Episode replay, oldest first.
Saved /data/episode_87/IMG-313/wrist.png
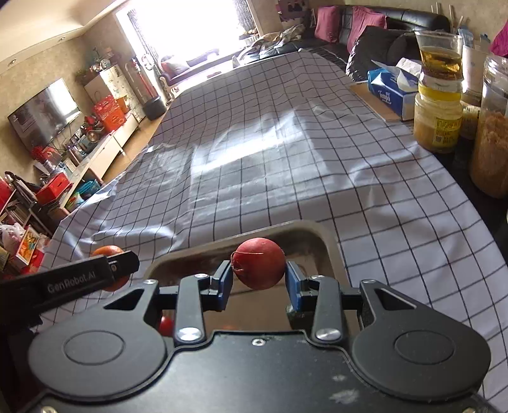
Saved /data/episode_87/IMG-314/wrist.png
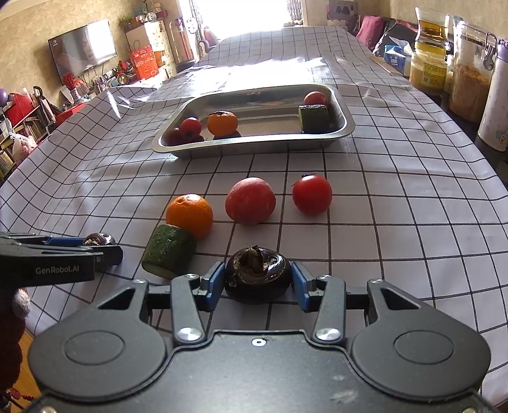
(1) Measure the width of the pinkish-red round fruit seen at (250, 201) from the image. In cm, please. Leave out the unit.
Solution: 4.0
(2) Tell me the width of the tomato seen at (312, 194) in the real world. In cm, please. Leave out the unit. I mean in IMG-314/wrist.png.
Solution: 3.3
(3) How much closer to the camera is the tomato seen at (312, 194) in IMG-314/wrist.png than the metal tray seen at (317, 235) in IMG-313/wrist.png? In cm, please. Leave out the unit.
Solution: 6.5
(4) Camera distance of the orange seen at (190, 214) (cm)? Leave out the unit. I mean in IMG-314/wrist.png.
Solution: 18.1
